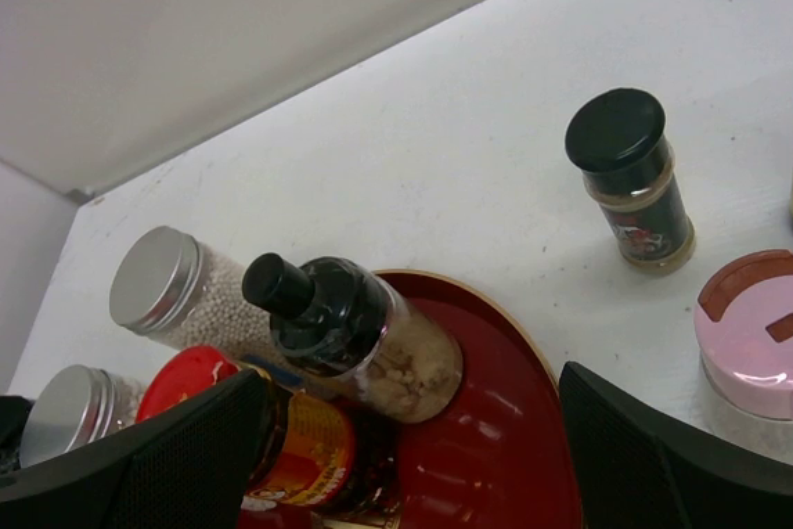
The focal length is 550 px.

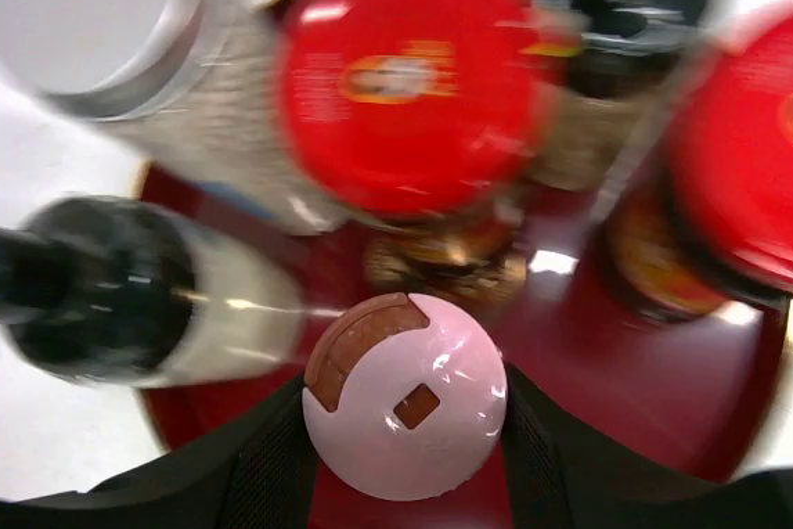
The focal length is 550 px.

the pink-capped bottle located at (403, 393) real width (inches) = 1.8
